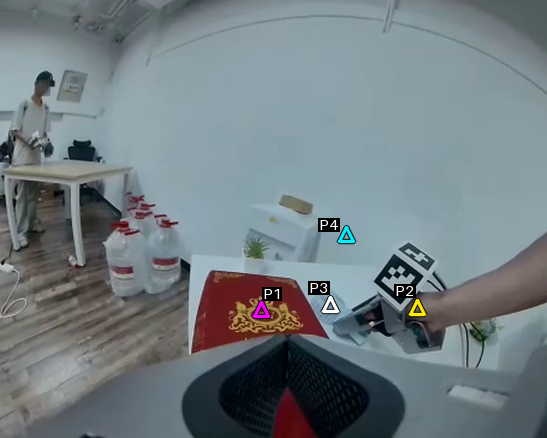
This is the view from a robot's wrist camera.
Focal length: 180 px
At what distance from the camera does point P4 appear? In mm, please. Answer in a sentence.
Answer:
It's roughly 938 mm from the lens.
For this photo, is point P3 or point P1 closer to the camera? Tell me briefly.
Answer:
Closer: point P1
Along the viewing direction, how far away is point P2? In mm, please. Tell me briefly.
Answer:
Estimated at 178 mm.
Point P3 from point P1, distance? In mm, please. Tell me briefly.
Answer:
Estimated: 141 mm.
